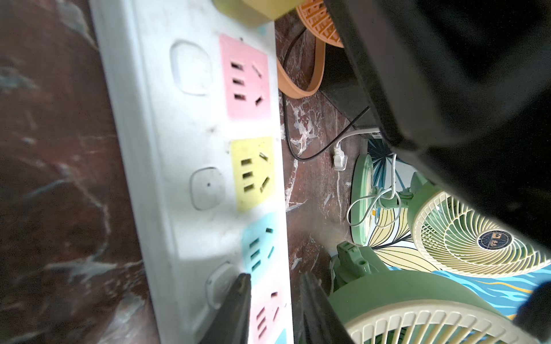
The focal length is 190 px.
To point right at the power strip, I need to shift 3 centimetres to the left and 9 centimetres up.
